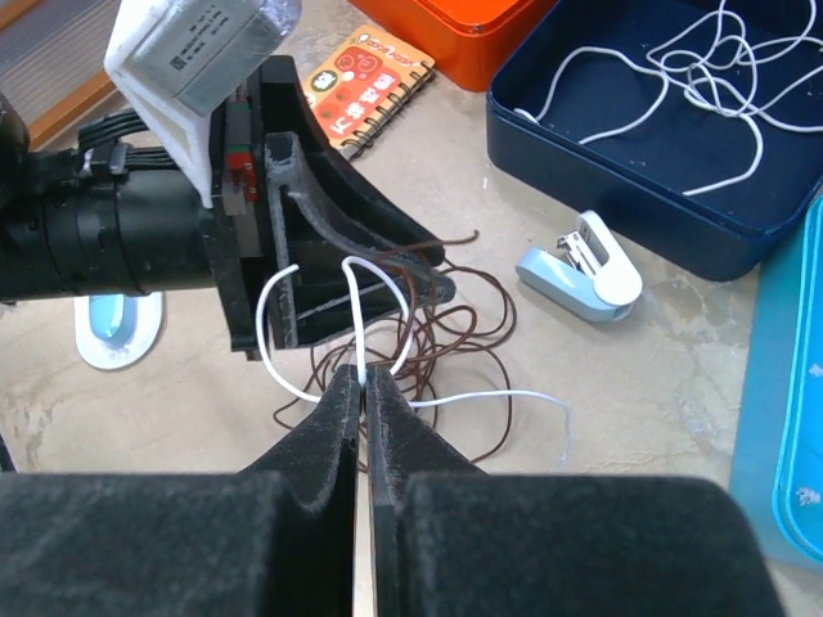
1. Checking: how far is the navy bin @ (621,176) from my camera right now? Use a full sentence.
The depth of the navy bin @ (621,176) is 30.6 centimeters.
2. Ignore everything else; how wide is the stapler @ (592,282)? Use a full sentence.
To grasp the stapler @ (592,282), the gripper must open about 4.7 centimeters.
